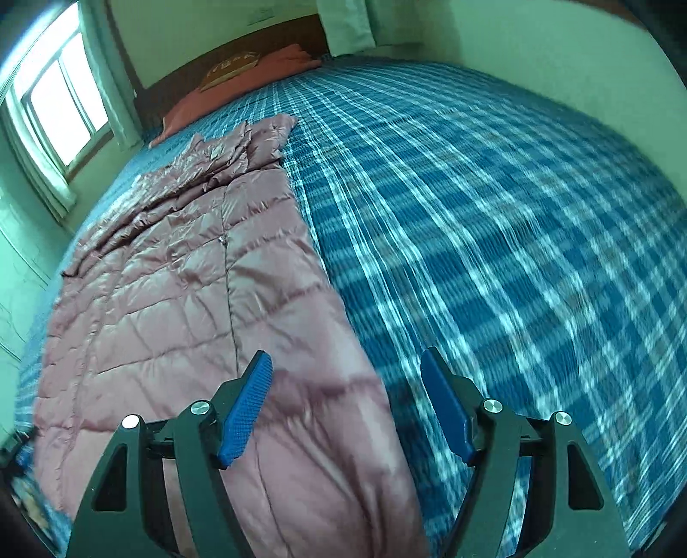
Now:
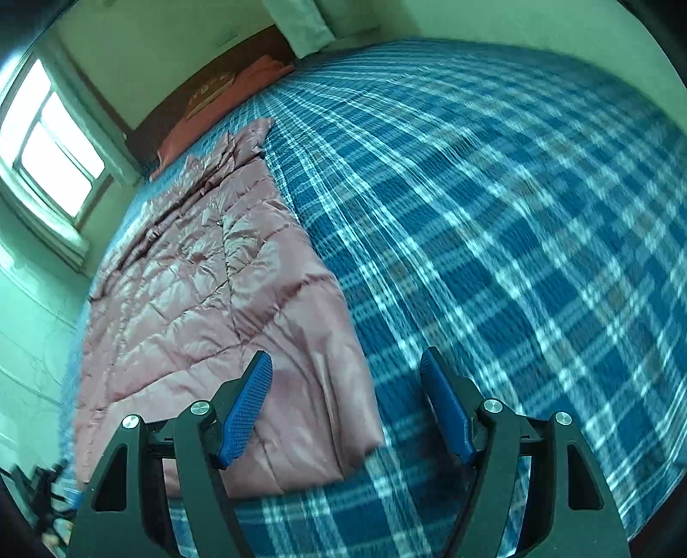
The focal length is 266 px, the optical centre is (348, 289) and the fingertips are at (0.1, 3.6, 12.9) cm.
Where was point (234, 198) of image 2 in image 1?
[245, 212]
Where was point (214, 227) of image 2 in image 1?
[214, 242]
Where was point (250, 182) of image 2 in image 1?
[266, 197]
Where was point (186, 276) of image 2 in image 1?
[175, 297]
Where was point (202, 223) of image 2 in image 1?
[199, 231]
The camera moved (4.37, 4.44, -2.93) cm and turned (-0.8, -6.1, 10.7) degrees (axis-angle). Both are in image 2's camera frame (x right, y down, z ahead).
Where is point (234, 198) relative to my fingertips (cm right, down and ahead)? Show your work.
Same point in image 1: (245, 212)
Lens distortion: too large to triangulate
Depth by eye ≈ 26.8 cm
Right of the camera ≈ -12.9 cm
Down from the camera ≈ -10.3 cm
Offset = (right, down, depth) - fingertips = (-12.9, -10.3, 26.8) - (0.1, 3.6, 12.9) = (-13.0, -13.9, 13.9) cm
Between the fingers? no
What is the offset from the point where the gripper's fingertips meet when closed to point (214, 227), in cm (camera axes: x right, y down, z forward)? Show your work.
Same point in image 1: (214, 242)
Lens distortion: too large to triangulate
Depth by eye ≈ 25.2 cm
Right of the camera ≈ -14.4 cm
Down from the camera ≈ -6.6 cm
Offset = (right, down, depth) - fingertips = (-14.4, -6.6, 25.2) - (0.1, 3.6, 12.9) = (-14.5, -10.2, 12.3) cm
Between the fingers? no
